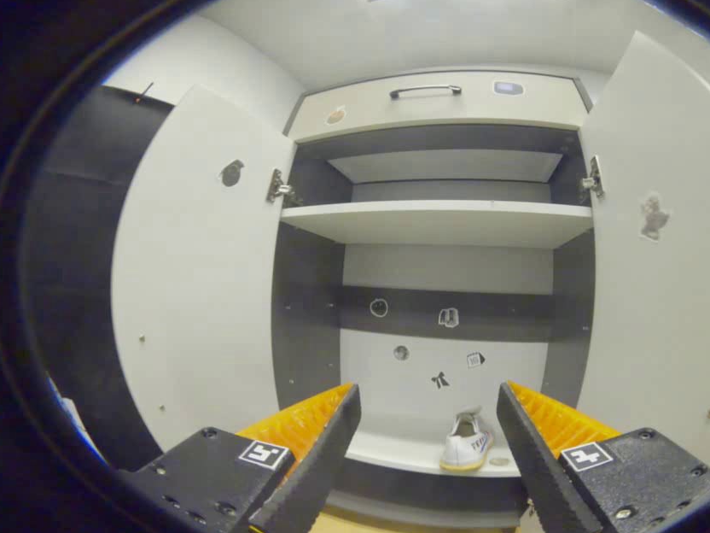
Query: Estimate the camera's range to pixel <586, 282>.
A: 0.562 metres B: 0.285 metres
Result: B
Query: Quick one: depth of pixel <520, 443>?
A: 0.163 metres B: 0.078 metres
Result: B
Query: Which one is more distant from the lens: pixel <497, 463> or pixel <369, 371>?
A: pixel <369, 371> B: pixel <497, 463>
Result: A
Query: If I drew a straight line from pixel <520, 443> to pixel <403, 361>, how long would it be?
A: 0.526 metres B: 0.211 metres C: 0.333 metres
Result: A
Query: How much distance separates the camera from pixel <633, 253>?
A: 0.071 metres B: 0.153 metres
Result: B
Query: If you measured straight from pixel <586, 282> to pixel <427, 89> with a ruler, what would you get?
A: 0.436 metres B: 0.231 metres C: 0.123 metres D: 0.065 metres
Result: A
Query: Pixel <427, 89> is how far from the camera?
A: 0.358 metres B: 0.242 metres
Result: A
